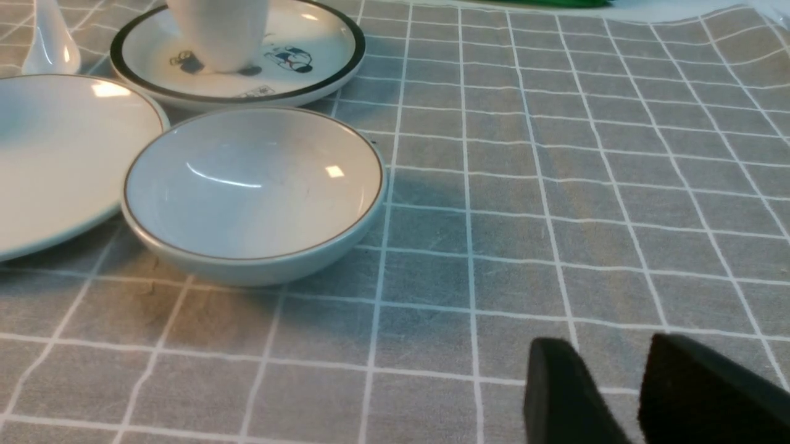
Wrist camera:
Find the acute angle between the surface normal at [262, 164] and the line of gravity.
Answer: 24 degrees
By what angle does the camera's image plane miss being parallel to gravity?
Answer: 43 degrees
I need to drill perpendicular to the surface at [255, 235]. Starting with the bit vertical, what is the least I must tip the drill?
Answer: 10 degrees
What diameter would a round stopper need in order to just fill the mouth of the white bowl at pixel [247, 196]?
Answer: 12 centimeters
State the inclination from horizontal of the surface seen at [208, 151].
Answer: 35 degrees
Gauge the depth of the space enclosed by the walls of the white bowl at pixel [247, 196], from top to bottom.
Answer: 3 centimeters
